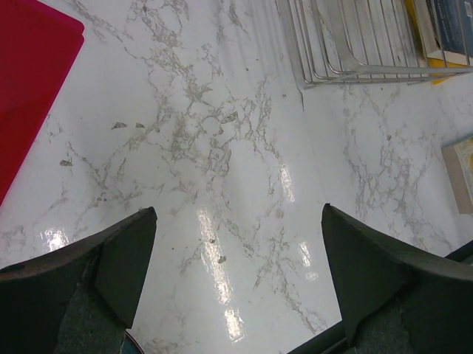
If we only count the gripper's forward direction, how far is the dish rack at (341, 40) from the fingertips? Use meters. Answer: About 0.216 metres.
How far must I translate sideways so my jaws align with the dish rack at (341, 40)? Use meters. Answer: Right by 0.105 metres.
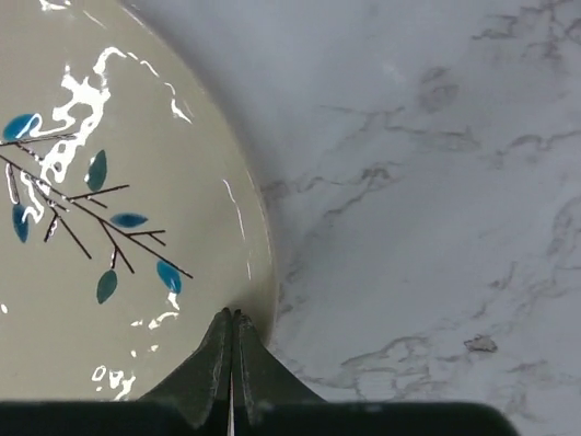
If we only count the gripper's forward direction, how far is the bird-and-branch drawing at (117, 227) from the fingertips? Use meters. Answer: About 0.021 metres.
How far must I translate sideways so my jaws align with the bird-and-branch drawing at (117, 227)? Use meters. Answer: Left by 0.038 metres.
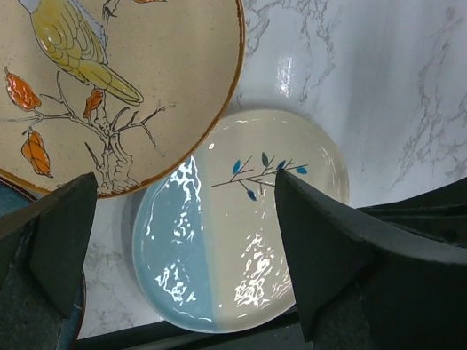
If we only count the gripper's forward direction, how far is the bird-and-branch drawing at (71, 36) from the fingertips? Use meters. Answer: About 0.107 metres.
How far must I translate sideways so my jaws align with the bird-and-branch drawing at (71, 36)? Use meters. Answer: Left by 0.071 metres.
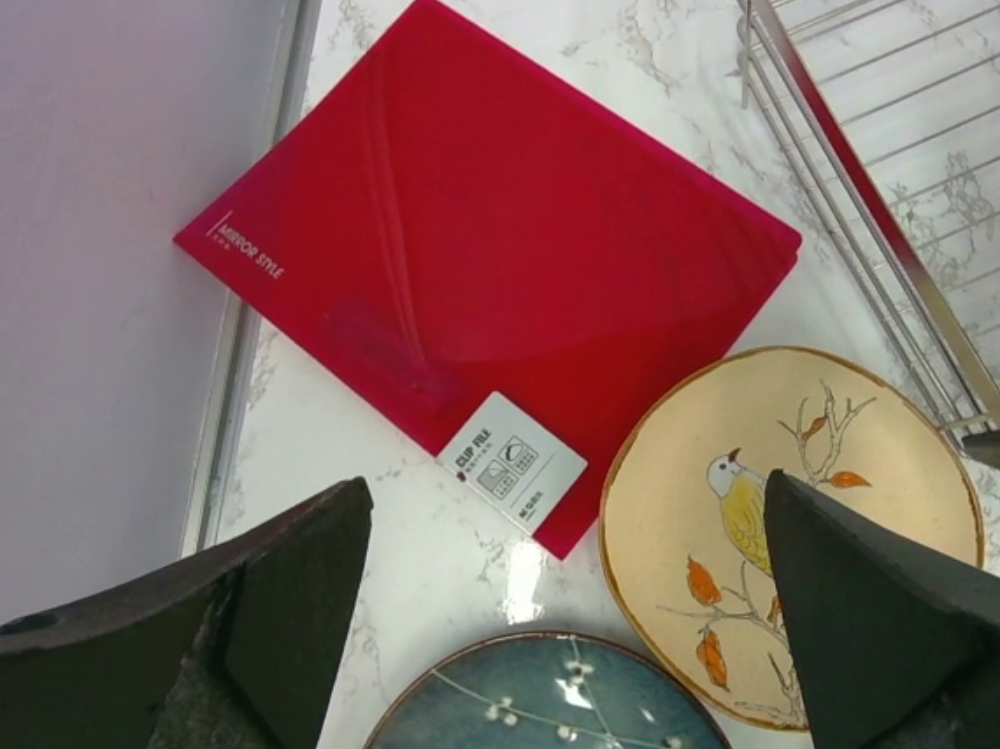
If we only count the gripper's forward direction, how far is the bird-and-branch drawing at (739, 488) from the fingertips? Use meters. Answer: About 0.130 metres.
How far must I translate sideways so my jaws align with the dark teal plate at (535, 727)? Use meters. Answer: Left by 0.017 metres.
